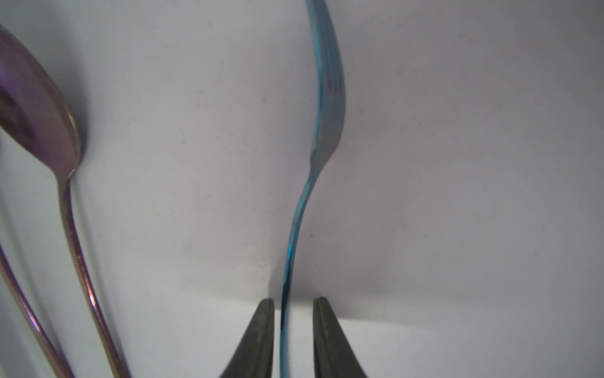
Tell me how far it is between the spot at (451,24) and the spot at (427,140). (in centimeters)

approx. 3.2 centimeters

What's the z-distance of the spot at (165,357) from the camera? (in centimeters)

approx. 11.6 centimeters

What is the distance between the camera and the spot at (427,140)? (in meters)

approx. 0.072 meters

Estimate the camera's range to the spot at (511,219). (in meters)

approx. 0.075 meters

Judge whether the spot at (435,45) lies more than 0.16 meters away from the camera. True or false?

false

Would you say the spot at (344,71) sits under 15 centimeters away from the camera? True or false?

true

